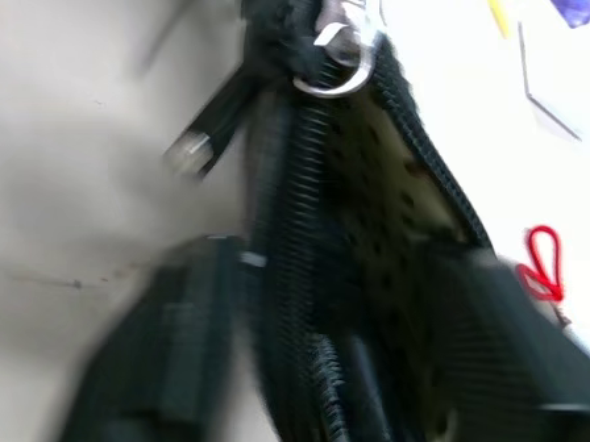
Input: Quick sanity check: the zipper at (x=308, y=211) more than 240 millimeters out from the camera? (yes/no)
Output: no
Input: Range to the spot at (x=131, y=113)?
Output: 159 millimeters
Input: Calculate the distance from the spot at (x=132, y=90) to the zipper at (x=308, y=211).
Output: 90 millimeters
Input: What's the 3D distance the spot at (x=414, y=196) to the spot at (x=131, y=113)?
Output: 98 millimeters
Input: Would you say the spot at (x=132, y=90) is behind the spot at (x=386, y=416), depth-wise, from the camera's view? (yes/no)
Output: yes
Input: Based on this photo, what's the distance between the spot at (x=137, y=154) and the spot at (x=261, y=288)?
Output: 80 millimeters
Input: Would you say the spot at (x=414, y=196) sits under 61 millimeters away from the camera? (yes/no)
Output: no
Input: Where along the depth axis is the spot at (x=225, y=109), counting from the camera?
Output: 109 millimeters
